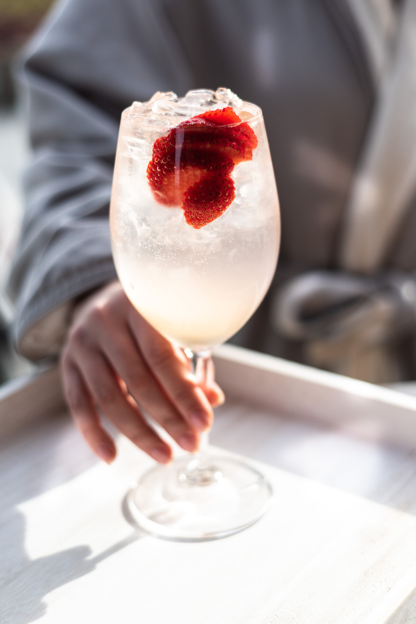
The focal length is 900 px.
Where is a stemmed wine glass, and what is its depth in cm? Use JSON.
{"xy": [194, 276], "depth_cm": 42.1}
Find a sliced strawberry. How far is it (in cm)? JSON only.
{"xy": [200, 164], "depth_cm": 39.5}
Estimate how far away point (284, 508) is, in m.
0.45
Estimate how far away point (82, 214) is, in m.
0.61
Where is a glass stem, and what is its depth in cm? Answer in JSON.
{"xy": [202, 457], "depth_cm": 48.5}
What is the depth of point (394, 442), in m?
0.49
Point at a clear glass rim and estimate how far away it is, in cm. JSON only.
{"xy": [169, 126], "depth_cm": 40.1}
